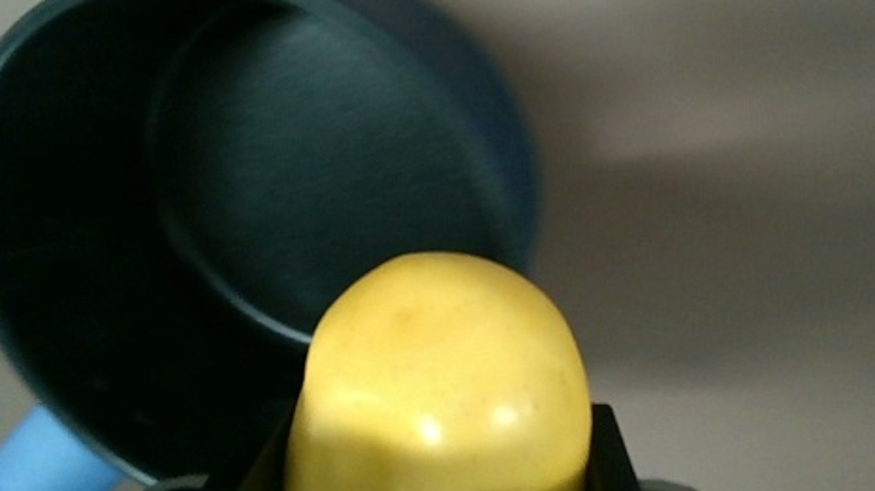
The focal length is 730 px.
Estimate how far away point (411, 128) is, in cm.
26.3
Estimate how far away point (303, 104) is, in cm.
26.9
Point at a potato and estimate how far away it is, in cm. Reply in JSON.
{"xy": [437, 435], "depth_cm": 11.9}
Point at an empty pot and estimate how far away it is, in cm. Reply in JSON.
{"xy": [241, 213], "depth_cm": 28.6}
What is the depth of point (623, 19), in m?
0.239
